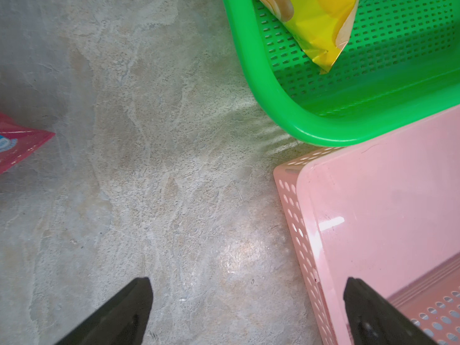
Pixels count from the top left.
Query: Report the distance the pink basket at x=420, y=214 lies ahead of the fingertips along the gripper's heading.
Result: 15.7 centimetres
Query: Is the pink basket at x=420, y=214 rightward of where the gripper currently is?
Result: yes
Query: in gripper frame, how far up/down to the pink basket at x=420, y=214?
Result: 9.2 centimetres down
